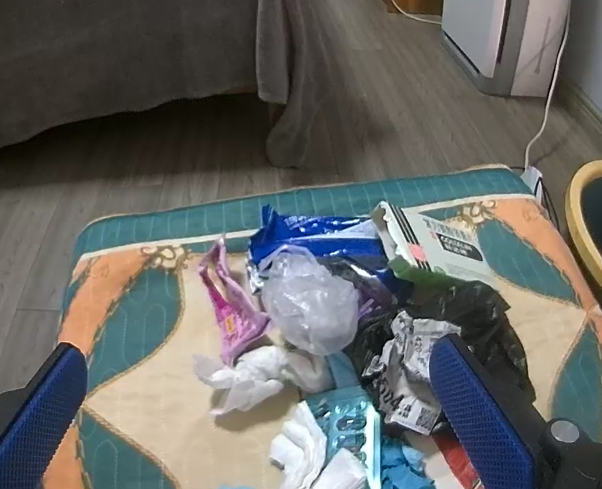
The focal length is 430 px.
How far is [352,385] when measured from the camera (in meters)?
0.309

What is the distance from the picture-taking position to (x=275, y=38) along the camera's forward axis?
0.687 m

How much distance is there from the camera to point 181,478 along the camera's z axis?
27.9cm

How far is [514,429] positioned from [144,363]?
12.97 inches

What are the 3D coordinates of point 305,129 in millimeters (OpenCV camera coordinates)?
(12, -244, 890)

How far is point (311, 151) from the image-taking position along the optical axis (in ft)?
2.965

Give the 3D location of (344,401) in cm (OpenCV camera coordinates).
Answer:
(3.3, 11.5, 30.0)

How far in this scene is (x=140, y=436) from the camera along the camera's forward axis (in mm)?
299

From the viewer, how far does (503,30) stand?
3.033 ft

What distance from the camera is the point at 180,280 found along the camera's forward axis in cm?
39.8

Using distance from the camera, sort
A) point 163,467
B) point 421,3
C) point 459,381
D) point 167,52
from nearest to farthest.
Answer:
1. point 459,381
2. point 163,467
3. point 167,52
4. point 421,3

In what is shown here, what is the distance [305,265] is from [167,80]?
59.2 centimetres

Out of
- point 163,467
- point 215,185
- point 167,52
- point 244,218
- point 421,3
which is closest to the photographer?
point 163,467

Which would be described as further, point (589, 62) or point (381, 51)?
point (381, 51)

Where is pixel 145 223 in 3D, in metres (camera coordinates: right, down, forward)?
(-0.165, -0.022, 0.435)

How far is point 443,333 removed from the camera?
0.941ft

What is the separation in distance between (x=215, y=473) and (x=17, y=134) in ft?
2.960

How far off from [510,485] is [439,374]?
0.141 feet

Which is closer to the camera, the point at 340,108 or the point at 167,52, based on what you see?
the point at 167,52

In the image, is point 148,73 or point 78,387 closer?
point 78,387

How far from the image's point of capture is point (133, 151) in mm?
921

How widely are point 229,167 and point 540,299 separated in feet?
2.198

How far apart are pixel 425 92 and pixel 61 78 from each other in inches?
35.31
